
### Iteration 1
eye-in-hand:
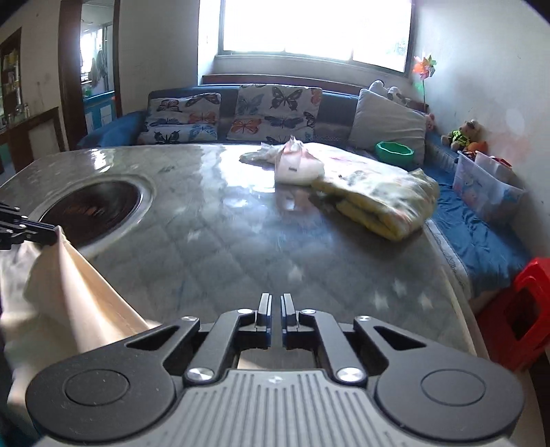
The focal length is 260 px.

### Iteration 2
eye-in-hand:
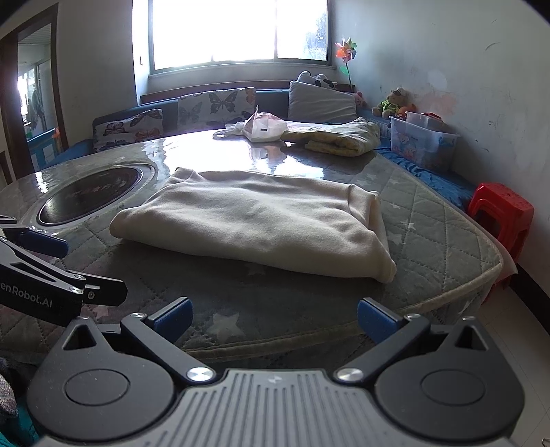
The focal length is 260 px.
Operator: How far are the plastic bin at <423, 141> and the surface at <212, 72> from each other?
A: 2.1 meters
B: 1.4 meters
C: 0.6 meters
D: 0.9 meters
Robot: A
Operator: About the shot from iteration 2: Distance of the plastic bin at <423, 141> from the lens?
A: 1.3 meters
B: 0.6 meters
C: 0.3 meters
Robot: A
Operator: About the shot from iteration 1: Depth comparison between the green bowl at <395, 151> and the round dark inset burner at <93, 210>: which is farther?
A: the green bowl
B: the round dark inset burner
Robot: A
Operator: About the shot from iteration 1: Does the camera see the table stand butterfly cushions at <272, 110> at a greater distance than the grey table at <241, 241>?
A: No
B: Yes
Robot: B
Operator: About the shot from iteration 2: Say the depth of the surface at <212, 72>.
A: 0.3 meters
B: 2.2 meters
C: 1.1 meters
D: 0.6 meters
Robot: B
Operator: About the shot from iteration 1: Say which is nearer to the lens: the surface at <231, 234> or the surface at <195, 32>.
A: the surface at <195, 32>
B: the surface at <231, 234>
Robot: B
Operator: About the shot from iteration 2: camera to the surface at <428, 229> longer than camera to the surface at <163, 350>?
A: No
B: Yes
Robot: B
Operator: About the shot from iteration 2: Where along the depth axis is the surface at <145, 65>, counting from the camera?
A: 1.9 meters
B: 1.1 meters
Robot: A
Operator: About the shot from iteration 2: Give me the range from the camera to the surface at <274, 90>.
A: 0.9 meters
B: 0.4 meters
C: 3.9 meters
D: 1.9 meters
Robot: D
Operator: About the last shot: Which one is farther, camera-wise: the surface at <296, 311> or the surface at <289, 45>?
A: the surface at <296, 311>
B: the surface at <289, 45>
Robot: B
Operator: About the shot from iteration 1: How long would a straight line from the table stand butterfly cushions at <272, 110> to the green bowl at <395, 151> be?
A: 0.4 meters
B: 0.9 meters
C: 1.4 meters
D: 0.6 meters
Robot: B
